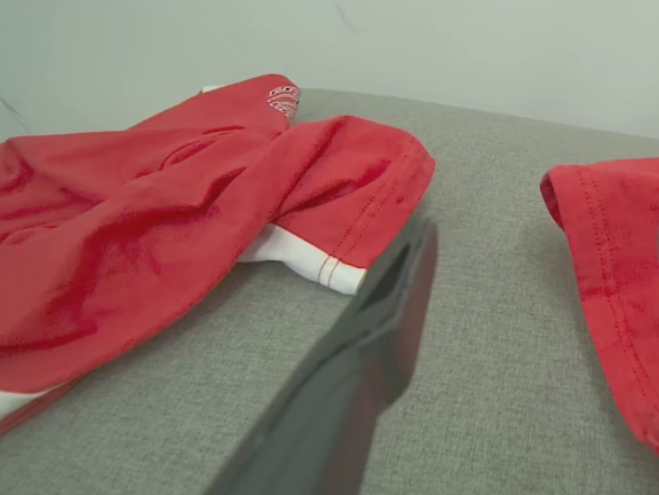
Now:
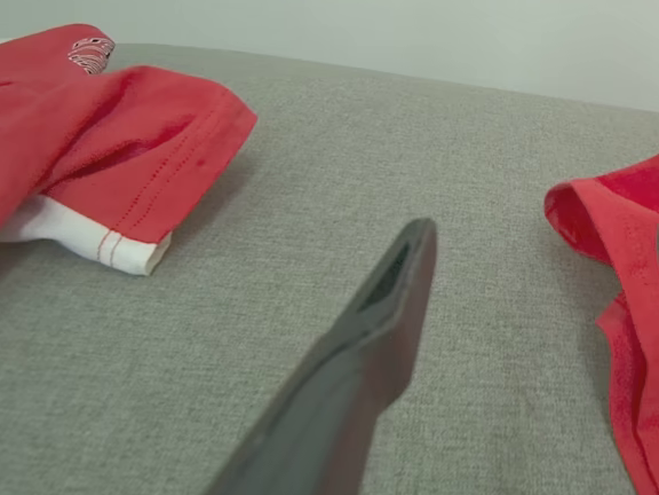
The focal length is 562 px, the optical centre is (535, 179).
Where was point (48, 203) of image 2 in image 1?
[277, 230]
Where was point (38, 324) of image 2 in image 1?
[273, 333]
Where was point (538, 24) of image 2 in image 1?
[652, 70]
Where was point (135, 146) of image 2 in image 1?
[346, 184]
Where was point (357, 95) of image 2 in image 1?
[499, 139]
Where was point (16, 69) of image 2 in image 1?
[228, 113]
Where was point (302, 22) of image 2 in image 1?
[435, 68]
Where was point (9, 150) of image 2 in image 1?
[252, 186]
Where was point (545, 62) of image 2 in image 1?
[657, 106]
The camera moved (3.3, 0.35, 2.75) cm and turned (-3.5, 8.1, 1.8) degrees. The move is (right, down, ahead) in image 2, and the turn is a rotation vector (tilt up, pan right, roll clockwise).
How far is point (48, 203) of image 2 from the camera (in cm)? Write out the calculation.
Same point in image 1: (277, 230)
Lens distortion: too large to triangulate
Depth by eye ≈ 20.0 cm
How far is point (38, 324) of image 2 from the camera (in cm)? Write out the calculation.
Same point in image 1: (273, 333)
Lens distortion: too large to triangulate
Depth by eye ≈ 18.1 cm
